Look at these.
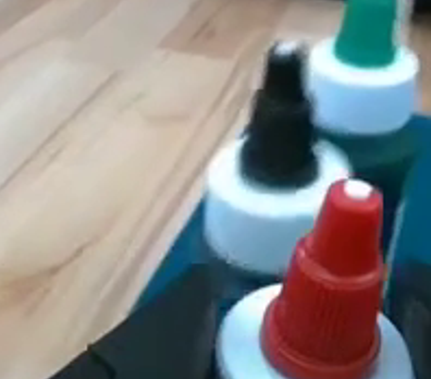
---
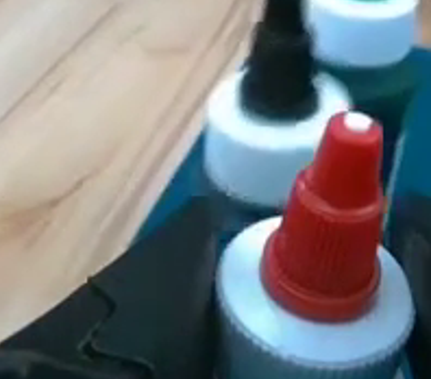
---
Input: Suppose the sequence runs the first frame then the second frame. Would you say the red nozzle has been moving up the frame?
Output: yes
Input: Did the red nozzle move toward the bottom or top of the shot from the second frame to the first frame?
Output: bottom
